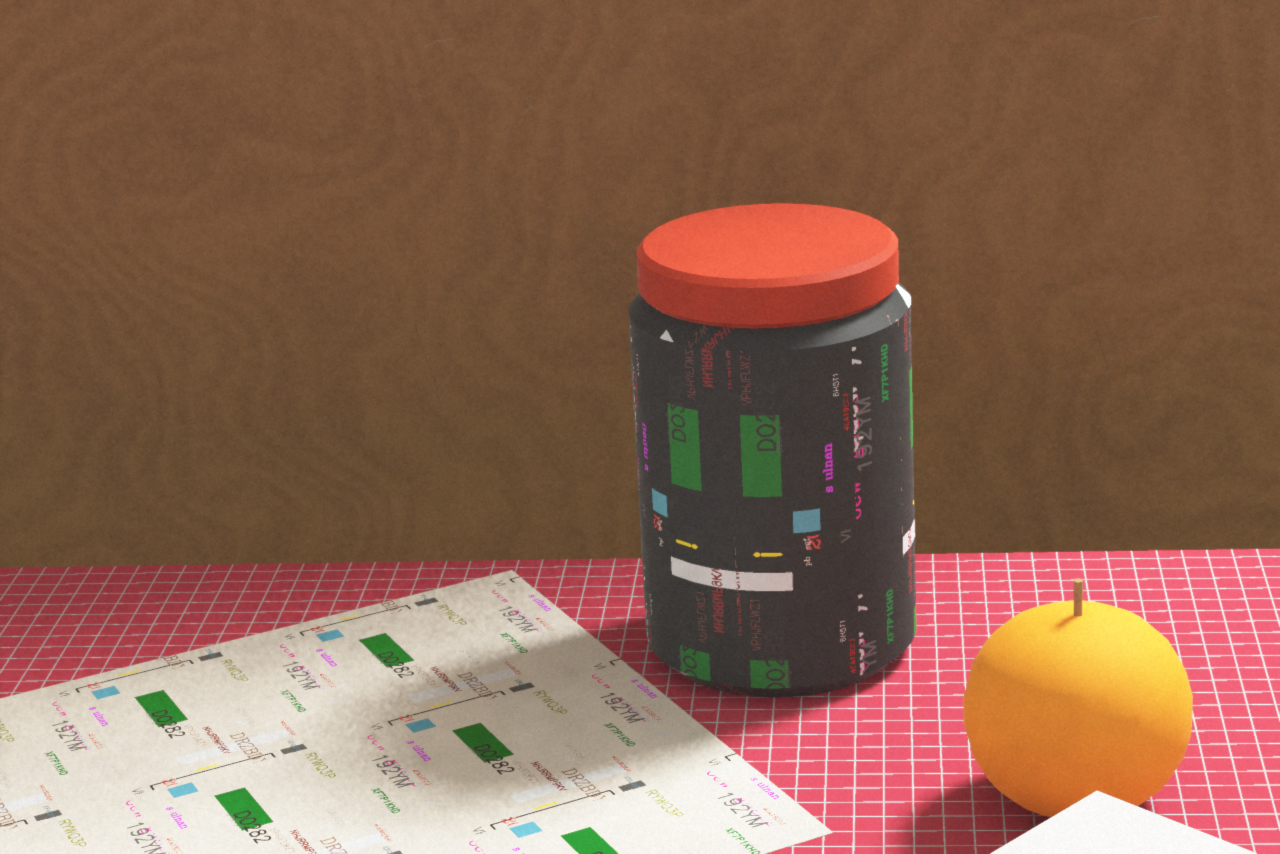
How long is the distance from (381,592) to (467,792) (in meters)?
0.15

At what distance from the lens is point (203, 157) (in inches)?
40.93

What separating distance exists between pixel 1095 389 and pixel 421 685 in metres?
0.31

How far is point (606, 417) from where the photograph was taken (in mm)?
1064

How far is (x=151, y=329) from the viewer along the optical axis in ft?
3.50

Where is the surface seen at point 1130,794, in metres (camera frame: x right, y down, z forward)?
(0.130, 0.098, 0.754)

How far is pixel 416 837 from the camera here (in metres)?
0.79

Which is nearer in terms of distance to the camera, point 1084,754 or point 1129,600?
point 1084,754

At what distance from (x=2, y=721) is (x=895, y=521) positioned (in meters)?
0.28

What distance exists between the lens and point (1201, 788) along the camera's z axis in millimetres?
788

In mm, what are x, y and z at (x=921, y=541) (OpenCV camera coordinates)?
(106, 43, 1072)

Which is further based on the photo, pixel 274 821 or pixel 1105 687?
pixel 274 821

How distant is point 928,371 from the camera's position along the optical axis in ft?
3.44

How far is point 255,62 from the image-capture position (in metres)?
1.02

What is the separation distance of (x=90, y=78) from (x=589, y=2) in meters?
0.18

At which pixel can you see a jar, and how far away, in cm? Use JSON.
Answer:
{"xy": [774, 447], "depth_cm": 81.8}

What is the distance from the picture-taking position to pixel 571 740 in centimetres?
83.4

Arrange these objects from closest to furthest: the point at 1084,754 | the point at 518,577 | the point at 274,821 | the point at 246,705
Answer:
the point at 1084,754
the point at 274,821
the point at 246,705
the point at 518,577
